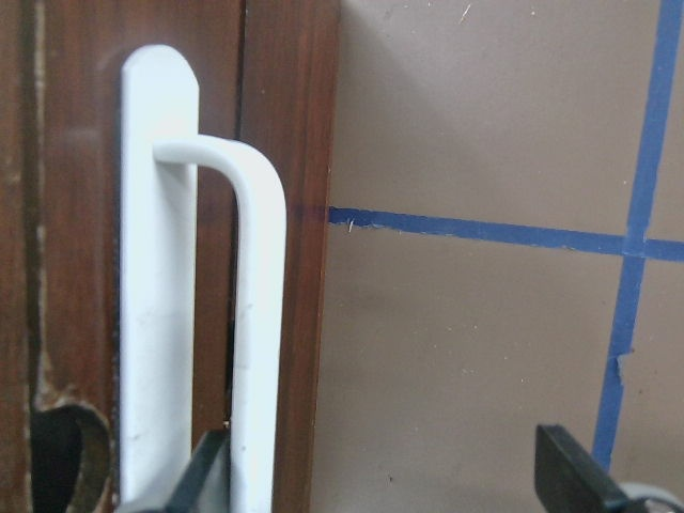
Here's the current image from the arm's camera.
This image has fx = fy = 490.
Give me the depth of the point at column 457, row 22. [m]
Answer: I'd estimate 0.255 meters.
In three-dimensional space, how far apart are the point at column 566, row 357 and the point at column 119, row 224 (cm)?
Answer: About 22.7 centimeters.
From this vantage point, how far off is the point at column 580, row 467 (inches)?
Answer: Its depth is about 4.7 inches.
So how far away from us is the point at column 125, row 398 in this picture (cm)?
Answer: Estimated at 12.5 centimeters.
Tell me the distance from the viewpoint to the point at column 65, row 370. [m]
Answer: Somewhere near 0.110 meters.
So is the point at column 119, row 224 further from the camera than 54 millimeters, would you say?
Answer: Yes
